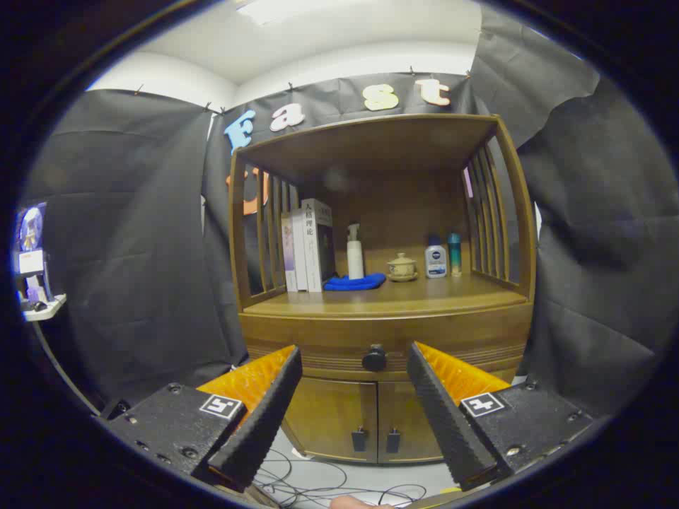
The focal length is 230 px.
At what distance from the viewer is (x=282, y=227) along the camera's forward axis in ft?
2.128

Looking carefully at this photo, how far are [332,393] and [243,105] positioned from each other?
5.811ft

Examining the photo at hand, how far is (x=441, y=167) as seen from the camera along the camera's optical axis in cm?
60.5

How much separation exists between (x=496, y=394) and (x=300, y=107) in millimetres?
1422

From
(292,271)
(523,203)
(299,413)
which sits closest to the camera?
(523,203)

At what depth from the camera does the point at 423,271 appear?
0.704 meters

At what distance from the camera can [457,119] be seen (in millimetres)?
315

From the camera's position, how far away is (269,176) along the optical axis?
0.604 m

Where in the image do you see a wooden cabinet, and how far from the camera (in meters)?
(385,331), 0.321 meters

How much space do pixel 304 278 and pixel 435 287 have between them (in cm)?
34.3

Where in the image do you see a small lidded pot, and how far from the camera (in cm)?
(403, 266), 62.7 cm

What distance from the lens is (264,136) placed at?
3.579ft

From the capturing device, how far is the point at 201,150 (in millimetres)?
1138

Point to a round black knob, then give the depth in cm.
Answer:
(373, 358), 30.7 cm

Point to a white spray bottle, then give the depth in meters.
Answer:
(354,253), 0.702 meters

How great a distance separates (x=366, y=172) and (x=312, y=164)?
0.180 meters

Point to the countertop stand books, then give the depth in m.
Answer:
(308, 244), 0.631 m

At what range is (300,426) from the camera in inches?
15.11

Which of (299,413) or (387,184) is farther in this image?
(387,184)

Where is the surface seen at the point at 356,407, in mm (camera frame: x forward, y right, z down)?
(344, 27, 329)

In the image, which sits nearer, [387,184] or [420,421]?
[420,421]

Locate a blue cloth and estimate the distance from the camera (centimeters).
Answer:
[356, 284], 57.0 centimeters

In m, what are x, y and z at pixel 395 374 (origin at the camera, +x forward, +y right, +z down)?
(0.317, 0.088, 0.220)
